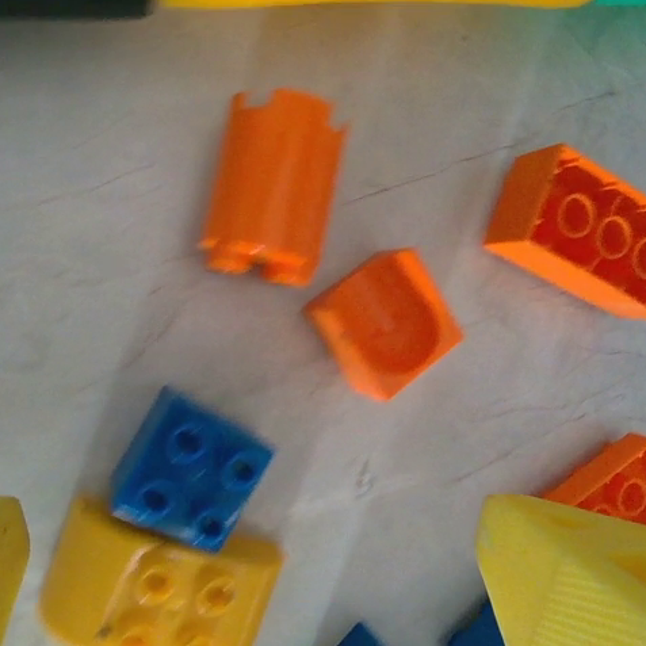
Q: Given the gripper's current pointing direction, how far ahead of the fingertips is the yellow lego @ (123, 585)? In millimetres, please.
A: Roughly 21 millimetres.
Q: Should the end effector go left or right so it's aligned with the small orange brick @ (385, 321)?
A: The small orange brick @ (385, 321)? right.
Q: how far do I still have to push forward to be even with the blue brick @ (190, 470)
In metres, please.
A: Roughly 0.036 metres.
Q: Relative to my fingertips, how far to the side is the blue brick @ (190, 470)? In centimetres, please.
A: Roughly 1.5 centimetres to the left.
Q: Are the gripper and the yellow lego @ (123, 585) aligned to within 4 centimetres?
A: no
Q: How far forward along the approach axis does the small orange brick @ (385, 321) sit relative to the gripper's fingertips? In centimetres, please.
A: 6.8 centimetres.
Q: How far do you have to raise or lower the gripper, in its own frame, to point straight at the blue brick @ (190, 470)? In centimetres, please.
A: The up/down move of the end effector in its own frame that lines it up with the blue brick @ (190, 470) is 2.0 centimetres down.
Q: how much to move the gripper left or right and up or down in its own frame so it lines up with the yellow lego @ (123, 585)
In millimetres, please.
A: The gripper should go 31 millimetres to the left and 44 millimetres down.
